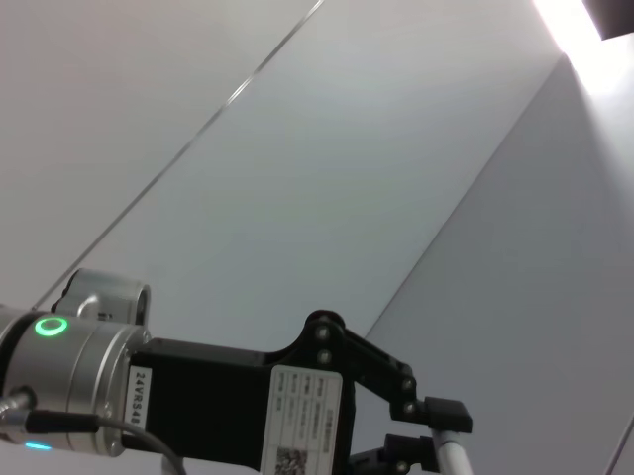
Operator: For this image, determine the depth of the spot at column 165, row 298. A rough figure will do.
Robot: about 70 cm
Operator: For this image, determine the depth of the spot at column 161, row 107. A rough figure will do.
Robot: about 69 cm
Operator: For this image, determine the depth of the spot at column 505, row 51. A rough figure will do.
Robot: about 101 cm
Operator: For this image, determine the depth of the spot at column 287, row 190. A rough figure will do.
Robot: about 79 cm
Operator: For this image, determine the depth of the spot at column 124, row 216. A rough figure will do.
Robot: about 67 cm
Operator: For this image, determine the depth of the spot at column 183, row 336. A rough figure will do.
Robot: about 72 cm
